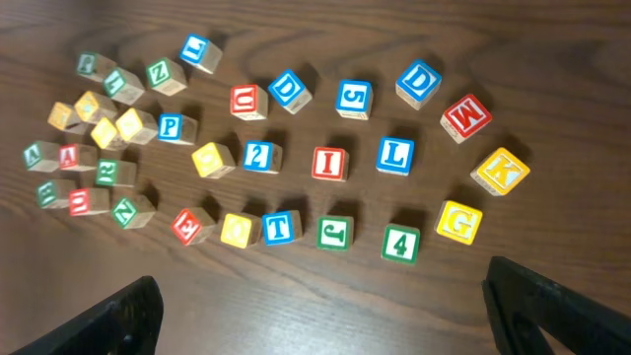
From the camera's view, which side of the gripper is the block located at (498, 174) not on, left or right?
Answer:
Left.
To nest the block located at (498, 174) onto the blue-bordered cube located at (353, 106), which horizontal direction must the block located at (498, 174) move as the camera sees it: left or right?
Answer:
Left.
